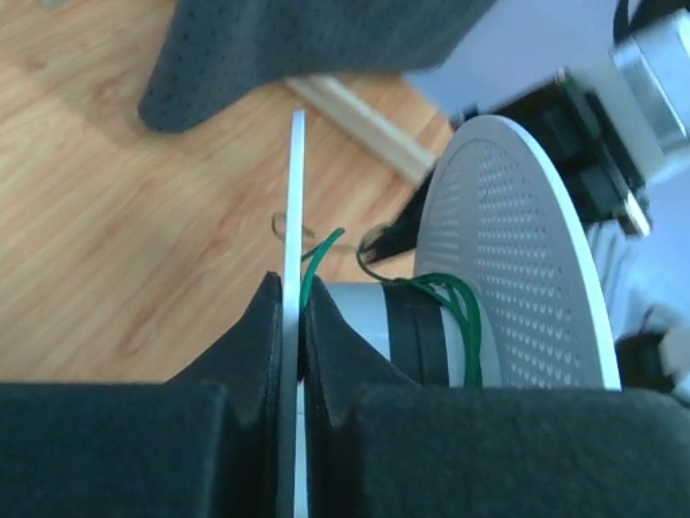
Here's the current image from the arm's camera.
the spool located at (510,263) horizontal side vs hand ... right
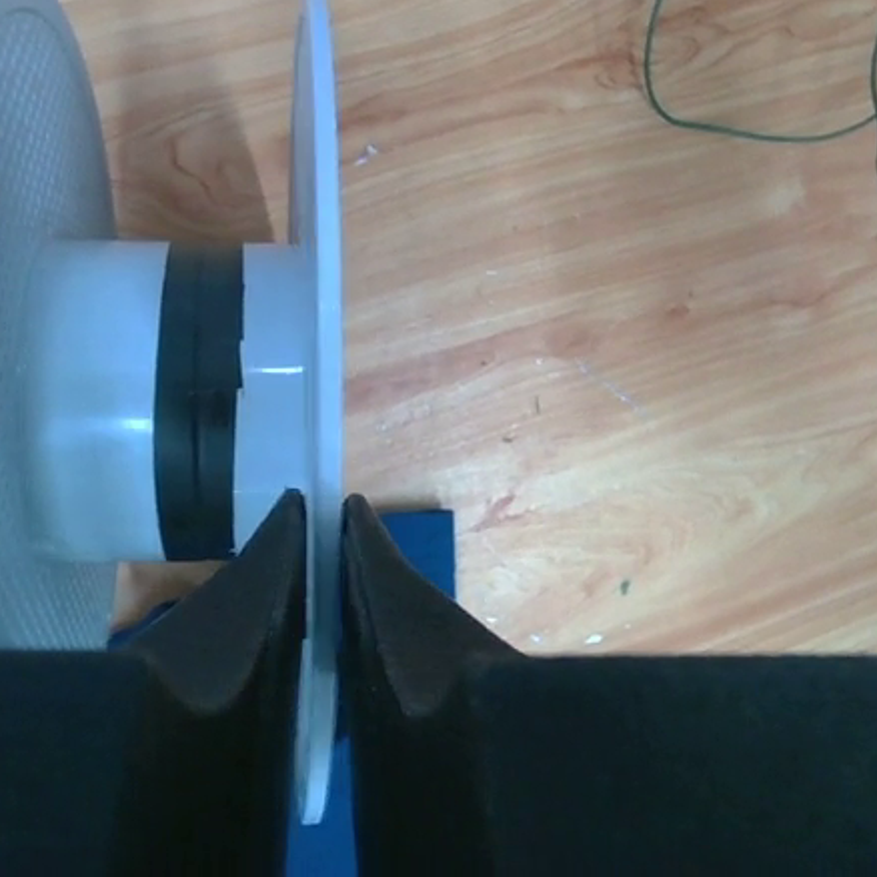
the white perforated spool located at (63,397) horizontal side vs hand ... left
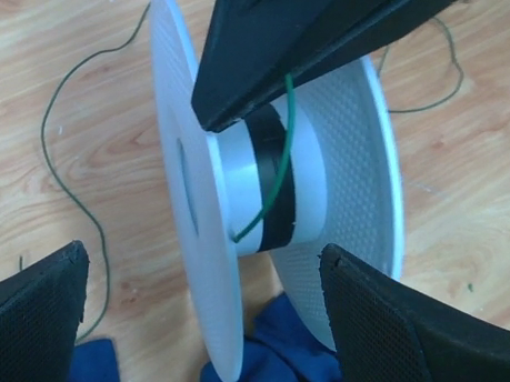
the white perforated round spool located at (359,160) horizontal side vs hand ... right
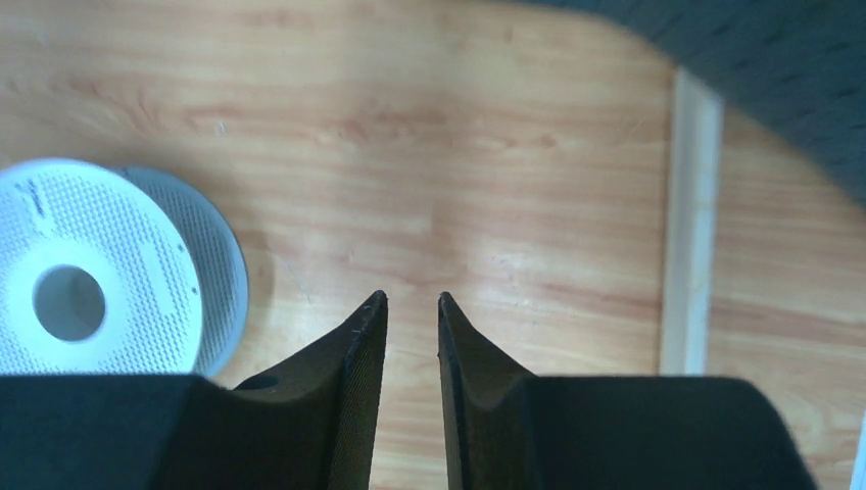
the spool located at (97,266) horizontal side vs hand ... left
